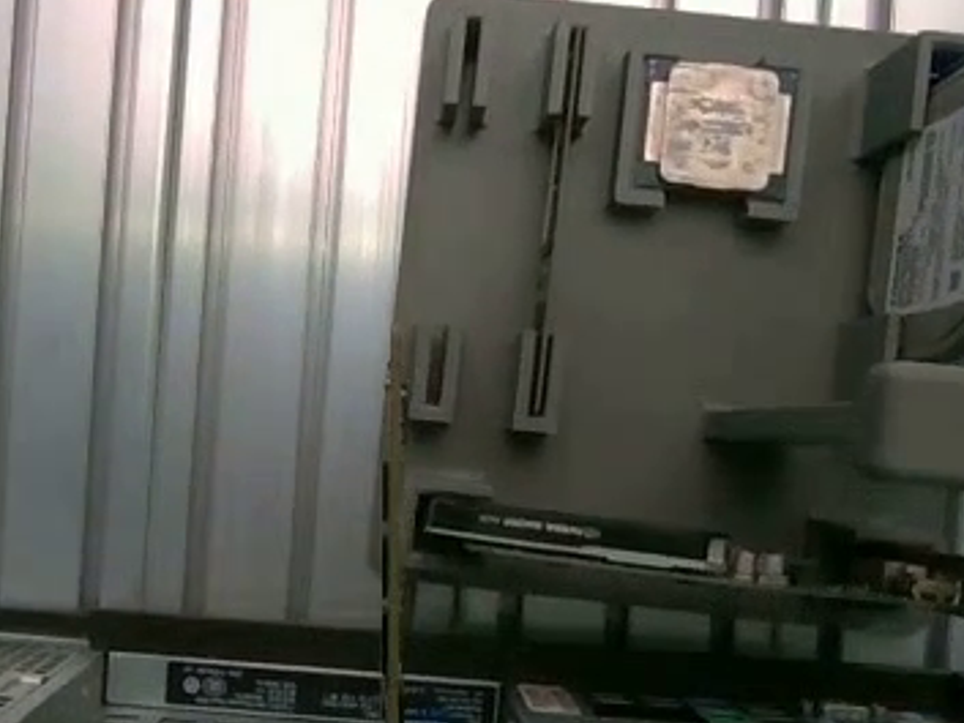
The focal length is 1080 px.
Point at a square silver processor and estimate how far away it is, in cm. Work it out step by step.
Location: (716, 115)
Endpoints: (647, 121), (788, 132)
Size in pixels = √((788 - 647)² + (132 - 121)²) = 141 px
Real size ≈ 5.0 cm
Distance = focal length · real size / size in pixels = 1080 · 5.0 / 141 = 38.3 cm
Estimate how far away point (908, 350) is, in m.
0.349
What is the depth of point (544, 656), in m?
0.395
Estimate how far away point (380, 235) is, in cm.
40.1
